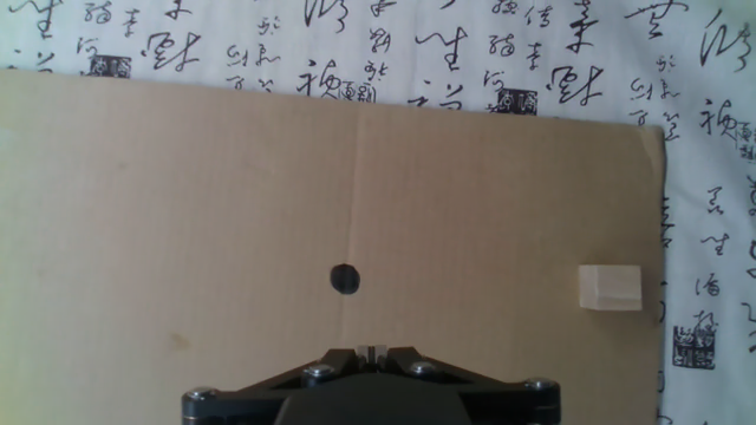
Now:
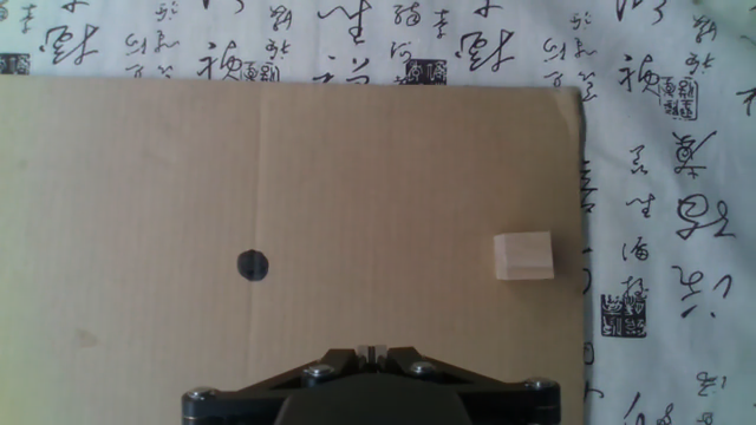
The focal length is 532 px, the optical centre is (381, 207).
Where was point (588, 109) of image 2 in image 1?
[670, 148]
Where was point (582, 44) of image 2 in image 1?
[668, 86]
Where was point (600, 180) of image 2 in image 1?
[678, 216]
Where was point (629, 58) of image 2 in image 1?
[709, 102]
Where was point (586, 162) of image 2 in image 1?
[666, 199]
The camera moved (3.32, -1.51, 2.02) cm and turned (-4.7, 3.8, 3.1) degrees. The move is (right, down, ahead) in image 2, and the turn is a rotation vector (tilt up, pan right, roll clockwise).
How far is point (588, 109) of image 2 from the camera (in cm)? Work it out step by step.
Match in image 1: (670, 148)
Lens distortion: small
Corrected for the turn = (670, 148) rotated by (4.7, -3.8, -3.1) degrees = (625, 92)
Disparity in x = 625 - 588 = 37 px
Pixels from centre = 625 - 381 = 244 px
Depth = (focal length * move right - pixels from centre * move ahead) / disparity = (532 * 3.32 - 244 * 2.02) / 37 = (1766.24 - 492.88) / 37 = 1273.36 / 37 = 34.4 cm
